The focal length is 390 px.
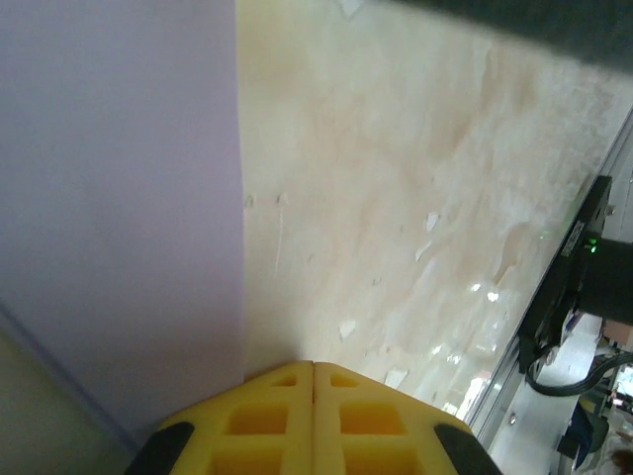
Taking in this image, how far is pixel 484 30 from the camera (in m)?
0.12

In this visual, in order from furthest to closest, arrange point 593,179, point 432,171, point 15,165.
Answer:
point 593,179, point 432,171, point 15,165

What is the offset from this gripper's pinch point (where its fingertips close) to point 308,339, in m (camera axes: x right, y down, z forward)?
(-0.001, -0.010, 0.001)

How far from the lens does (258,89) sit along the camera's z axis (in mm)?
68

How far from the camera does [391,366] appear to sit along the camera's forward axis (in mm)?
131

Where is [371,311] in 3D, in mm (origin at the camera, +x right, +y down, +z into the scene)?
(18, 20, 113)

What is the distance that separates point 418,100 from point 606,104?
0.935ft

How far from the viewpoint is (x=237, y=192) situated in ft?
0.23

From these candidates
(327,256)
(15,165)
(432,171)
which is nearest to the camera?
(15,165)

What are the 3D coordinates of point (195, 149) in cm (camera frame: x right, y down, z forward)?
(-1.8, -1.5, 6.2)

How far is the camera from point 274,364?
88 millimetres

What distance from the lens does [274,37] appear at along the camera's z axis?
6.8 centimetres

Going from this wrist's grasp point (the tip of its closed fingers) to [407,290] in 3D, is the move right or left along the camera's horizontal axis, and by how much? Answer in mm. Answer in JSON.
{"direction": "right", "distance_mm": 31}

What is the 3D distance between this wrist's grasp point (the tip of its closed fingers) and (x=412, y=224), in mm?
56

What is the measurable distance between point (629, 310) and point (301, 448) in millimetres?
317

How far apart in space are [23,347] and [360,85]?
0.08 meters

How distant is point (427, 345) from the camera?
0.15 m

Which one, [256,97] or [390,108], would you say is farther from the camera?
[390,108]

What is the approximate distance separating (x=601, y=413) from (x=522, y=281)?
9.652 feet

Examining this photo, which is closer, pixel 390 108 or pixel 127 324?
pixel 127 324

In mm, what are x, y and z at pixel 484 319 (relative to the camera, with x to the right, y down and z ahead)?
(87, 39, 194)

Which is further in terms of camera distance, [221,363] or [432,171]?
[432,171]

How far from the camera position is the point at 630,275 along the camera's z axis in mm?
273

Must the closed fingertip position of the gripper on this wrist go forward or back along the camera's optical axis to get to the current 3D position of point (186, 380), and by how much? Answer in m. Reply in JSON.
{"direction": "back", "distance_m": 0.023}

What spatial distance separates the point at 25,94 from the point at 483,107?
0.444 feet

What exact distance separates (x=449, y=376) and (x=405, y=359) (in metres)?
0.05

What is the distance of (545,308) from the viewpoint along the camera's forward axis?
0.27 metres
